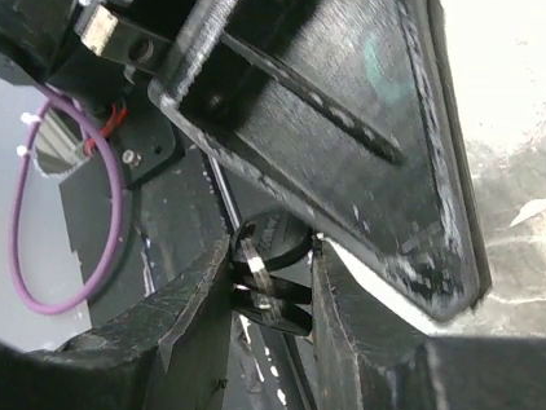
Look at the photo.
Give the 3D distance separating the spot at pixel (76, 0) and the spot at pixel (532, 358). (in centimeters) Round it. Answer: About 36 cm
Say the depth of the spot at pixel (532, 358). (in centimeters) Round it. Answer: About 3 cm
Does the spot at pixel (225, 311) appear deeper in the image than the spot at pixel (76, 0)? Yes or no? Answer: No
what is distance of the spot at pixel (403, 8) to the camera
(in centimeters) Round it. Answer: About 10 cm
What distance separates the spot at pixel (241, 181) from the camera, in centimeters? Round it. Answer: About 33 cm
Range to the spot at pixel (228, 89), in centimeters? Round it. Answer: About 12 cm
